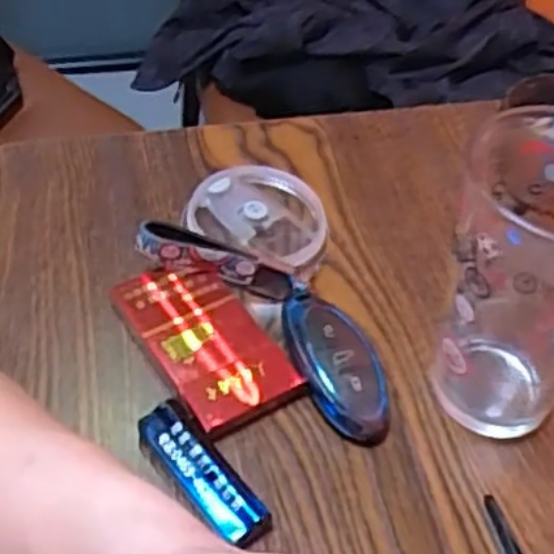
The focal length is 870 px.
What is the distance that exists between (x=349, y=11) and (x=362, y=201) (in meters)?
0.657

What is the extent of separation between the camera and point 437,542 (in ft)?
1.322

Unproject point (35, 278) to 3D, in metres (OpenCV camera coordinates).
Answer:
(-0.132, 0.001, 0.476)

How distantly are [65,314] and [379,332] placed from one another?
16.7 centimetres

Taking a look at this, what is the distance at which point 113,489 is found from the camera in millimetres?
305

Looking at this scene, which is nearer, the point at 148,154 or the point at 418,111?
the point at 148,154

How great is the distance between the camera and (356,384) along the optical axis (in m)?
0.431

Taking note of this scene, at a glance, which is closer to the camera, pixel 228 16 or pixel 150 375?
pixel 150 375

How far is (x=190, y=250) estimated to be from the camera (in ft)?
1.525

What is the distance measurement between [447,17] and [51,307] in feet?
2.805

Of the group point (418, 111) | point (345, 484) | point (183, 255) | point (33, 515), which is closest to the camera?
point (33, 515)

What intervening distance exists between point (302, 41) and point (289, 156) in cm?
54.9

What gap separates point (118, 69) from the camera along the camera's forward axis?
1.923 m

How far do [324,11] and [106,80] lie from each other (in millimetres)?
951

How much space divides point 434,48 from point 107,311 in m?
0.759

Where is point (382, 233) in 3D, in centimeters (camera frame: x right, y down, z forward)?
(6.2, -2.6, 52.4)

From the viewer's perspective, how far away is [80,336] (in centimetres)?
45.9

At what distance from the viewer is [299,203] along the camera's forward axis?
0.531m

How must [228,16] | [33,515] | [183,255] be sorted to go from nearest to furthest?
1. [33,515]
2. [183,255]
3. [228,16]

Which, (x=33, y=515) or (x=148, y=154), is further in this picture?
(x=148, y=154)

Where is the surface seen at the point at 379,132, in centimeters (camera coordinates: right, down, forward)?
(7.0, -9.8, 59.3)

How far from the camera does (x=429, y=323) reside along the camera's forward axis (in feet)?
1.580

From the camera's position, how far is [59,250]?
0.492 m
